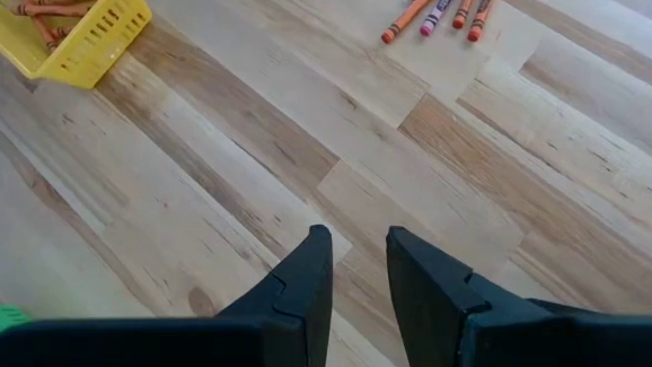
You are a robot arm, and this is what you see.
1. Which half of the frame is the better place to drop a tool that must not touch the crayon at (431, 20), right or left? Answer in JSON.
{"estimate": "left"}
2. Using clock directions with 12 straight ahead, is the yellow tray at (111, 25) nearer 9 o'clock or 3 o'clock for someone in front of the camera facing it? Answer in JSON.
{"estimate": "3 o'clock"}
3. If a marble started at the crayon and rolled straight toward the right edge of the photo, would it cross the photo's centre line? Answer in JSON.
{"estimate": "no"}
